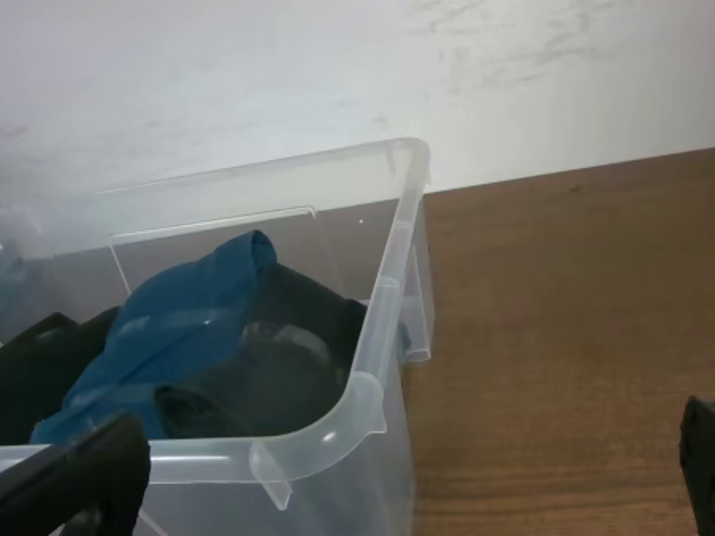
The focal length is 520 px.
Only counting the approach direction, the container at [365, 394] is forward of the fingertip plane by 58 millimeters.
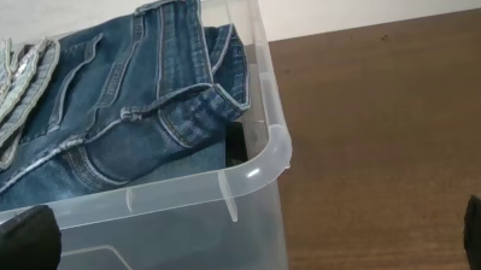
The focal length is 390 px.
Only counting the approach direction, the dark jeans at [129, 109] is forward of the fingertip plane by 145 millimeters.
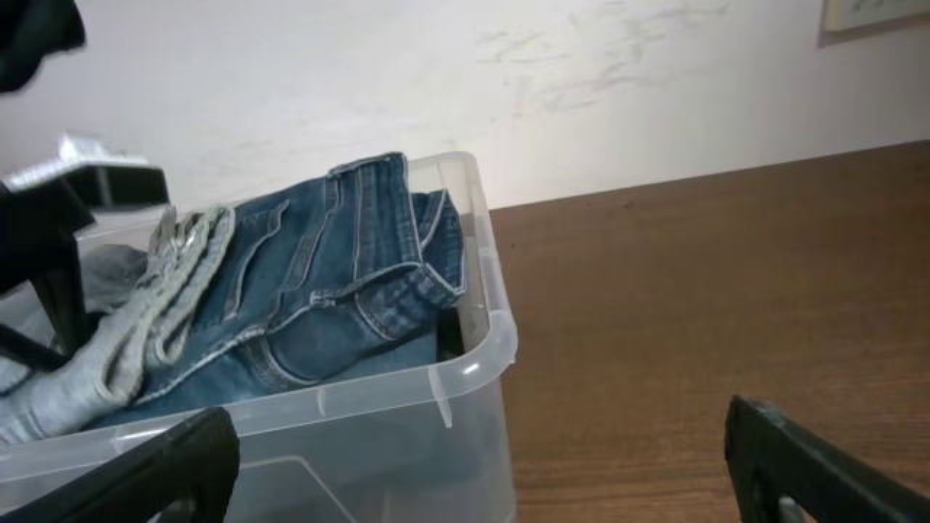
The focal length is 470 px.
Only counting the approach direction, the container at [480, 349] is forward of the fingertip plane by 76 millimeters.
